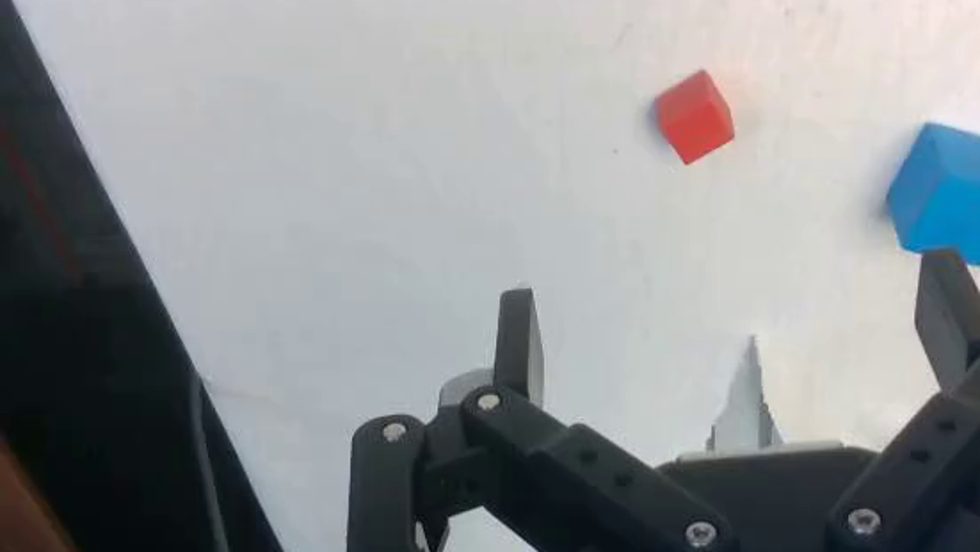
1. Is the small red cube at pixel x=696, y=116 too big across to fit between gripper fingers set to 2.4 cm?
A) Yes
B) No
A
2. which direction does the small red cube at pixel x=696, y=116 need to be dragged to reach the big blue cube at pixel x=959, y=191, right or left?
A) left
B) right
B
